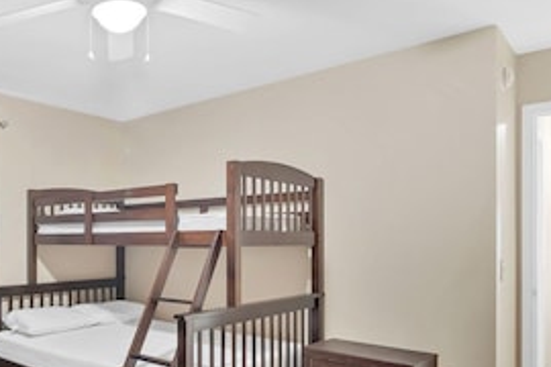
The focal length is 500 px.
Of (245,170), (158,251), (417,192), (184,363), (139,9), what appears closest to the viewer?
(139,9)

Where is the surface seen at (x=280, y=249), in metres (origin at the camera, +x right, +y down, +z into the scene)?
(-0.01, 0.49, 3.75)

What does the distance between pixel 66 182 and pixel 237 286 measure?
218 centimetres

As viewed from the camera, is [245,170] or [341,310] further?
[341,310]

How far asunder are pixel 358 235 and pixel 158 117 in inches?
81.8

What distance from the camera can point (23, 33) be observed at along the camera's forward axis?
2.63 metres

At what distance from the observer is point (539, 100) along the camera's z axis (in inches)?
139

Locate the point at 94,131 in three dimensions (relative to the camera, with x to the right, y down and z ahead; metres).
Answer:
(-1.67, -0.49, 4.42)

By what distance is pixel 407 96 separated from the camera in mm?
3392

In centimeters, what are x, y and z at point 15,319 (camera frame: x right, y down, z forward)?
(-178, 94, 308)

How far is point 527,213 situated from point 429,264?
0.66 metres

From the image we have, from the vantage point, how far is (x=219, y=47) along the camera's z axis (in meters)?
3.15

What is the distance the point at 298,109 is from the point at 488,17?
120 centimetres

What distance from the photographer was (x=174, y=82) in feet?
12.3

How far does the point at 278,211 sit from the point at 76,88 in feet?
5.96

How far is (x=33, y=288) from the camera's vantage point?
11.6 feet

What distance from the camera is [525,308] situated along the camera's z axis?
135 inches

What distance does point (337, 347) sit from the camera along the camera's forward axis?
123 inches

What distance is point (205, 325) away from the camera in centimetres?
244

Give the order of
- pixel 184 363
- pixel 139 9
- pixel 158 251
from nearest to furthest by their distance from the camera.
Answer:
pixel 139 9
pixel 184 363
pixel 158 251

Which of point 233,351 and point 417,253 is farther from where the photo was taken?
point 417,253

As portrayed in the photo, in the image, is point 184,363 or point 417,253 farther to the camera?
point 417,253

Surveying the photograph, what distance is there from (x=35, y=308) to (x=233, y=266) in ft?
5.81
